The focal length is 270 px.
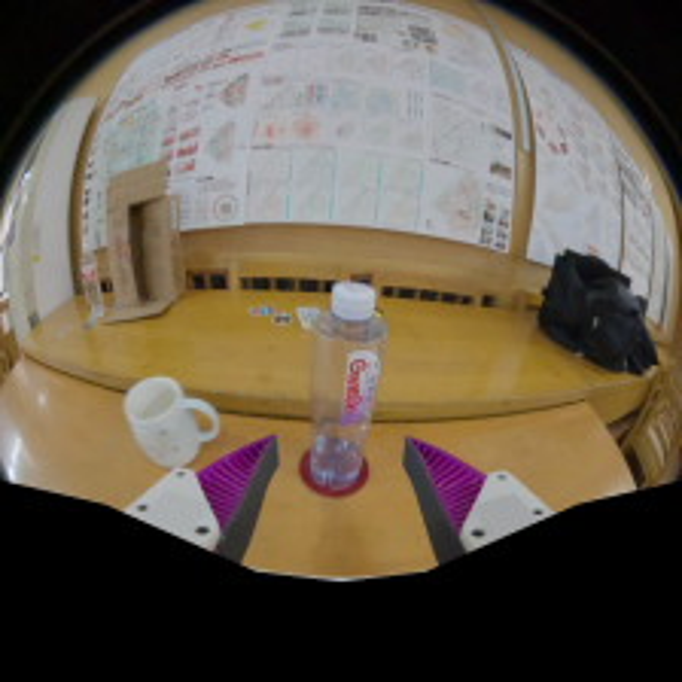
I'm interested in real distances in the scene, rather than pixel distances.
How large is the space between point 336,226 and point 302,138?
0.288 metres

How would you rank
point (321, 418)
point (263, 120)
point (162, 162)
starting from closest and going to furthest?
point (321, 418)
point (162, 162)
point (263, 120)

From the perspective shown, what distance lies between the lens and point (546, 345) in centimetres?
57.3

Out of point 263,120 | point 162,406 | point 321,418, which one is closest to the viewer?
point 321,418

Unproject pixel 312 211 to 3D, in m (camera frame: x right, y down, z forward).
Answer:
(-0.082, -0.357, 0.679)

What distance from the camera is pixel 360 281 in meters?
0.773

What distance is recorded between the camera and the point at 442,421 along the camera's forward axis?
1.295 feet

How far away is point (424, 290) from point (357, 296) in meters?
0.672

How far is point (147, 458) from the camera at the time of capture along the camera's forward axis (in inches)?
10.45

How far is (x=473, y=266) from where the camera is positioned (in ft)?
2.524

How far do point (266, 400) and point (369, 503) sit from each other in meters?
0.198

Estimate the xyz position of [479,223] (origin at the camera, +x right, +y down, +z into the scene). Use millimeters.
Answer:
(429, -361, 690)

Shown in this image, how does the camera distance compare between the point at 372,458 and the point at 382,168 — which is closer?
the point at 372,458

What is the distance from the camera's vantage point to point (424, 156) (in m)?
0.598

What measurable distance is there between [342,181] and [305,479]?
70.0 centimetres

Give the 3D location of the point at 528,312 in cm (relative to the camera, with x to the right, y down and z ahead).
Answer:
(69.9, -10.5, 81.3)

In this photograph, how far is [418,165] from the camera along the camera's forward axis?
2.012 ft

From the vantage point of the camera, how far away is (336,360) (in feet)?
0.649

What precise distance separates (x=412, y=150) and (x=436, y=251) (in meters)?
0.319

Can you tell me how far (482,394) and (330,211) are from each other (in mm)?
593

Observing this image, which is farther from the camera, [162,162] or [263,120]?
[263,120]

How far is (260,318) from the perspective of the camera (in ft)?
1.888
